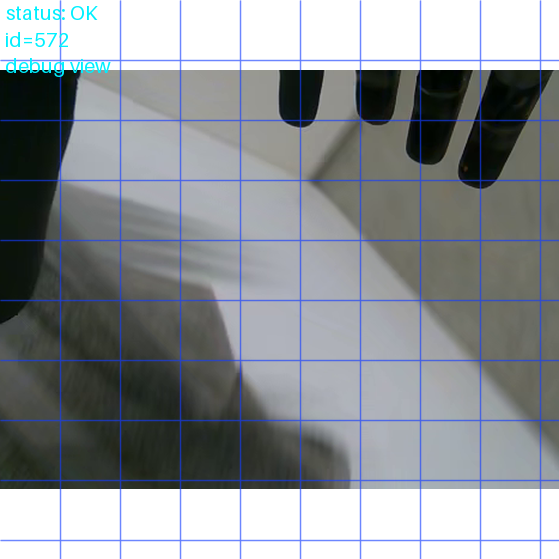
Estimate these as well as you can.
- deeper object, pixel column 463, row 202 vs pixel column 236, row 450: Pixel column 463, row 202
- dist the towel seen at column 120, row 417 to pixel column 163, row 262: 6.4in
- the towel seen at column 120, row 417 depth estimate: 9.5in
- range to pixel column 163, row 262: 14.9in
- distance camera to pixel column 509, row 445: 22.2in
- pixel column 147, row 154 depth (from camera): 20.7in
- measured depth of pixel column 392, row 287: 29.9in
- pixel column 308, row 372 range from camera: 15.3in
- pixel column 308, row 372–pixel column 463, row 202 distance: 19.0in
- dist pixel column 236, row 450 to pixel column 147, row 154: 14.5in
